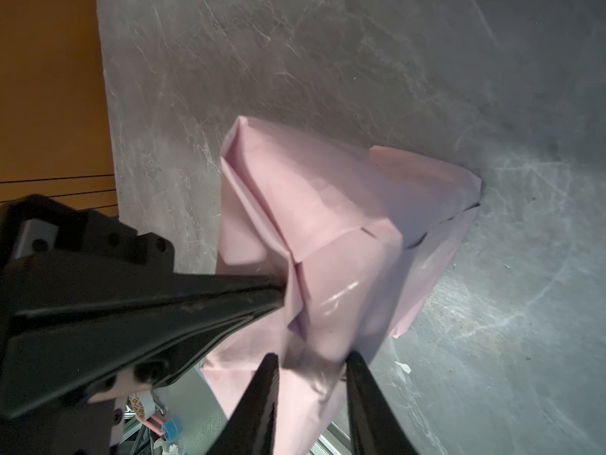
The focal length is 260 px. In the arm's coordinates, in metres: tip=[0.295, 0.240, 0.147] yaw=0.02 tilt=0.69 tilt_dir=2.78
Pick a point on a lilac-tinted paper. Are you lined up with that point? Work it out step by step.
Lilac-tinted paper: pixel (348, 220)
Where the gripper would land if it went straight down: (309, 365)
Gap right in the image ≈ 0.017 m
Gap up in the image ≈ 0.055 m
Image right, in the arm's axes = (cos(yaw), sin(yaw)) = (cos(0.02), sin(0.02)) = (1.000, 0.020)
Image up, in the arm's axes = (-sin(yaw), cos(yaw)) = (-0.020, 1.000)
Move = gap right · image right + gap up · image up = 0.017 · (1.000, 0.020) + 0.055 · (-0.020, 1.000) = (0.016, 0.055) m
New position = tip + move = (0.295, 0.240) + (0.016, 0.055) = (0.311, 0.295) m
Length of the move = √(0.016² + 0.055²) = 0.057 m
Lined up (within 0.02 m)? 0.057 ≥ 0.02, so no
